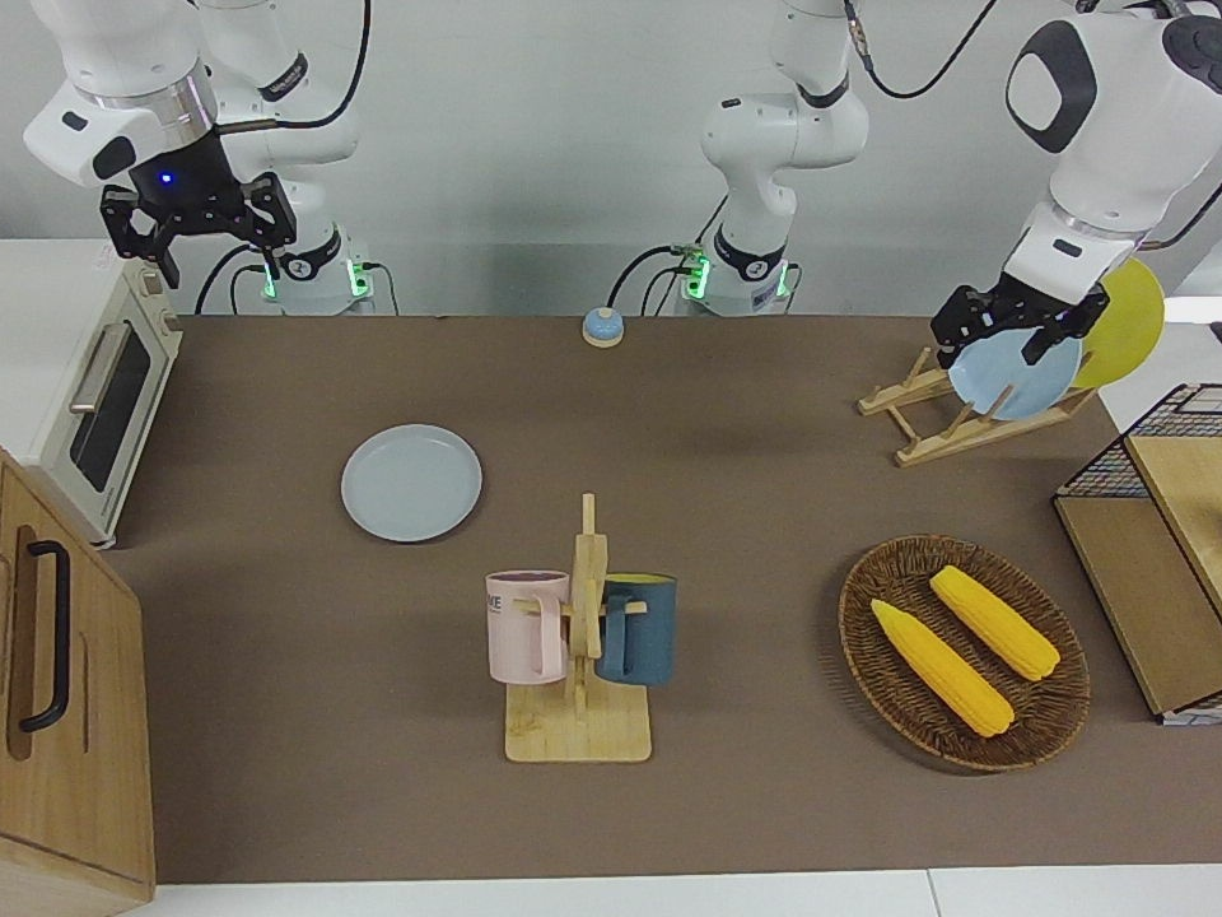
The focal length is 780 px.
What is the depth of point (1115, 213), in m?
0.617
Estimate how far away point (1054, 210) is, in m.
0.649
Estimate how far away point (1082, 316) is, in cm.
76.4
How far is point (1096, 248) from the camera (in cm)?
63.5
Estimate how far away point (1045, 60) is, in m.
0.620
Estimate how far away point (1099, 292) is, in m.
0.744
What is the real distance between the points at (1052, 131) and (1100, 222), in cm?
8.3
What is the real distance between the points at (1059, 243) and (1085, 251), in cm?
2.0
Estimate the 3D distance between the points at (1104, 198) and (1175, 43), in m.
0.111
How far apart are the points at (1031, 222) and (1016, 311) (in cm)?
11.3
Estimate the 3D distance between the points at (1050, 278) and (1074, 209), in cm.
5.7
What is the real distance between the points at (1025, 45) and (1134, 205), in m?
0.161
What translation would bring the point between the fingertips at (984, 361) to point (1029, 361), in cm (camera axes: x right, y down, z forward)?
4.3, 0.1, -0.8
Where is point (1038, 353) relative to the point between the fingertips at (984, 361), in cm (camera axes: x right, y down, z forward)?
4.4, -0.5, -2.0
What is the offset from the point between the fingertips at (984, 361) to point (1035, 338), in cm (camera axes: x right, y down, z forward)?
4.2, -2.2, -1.9
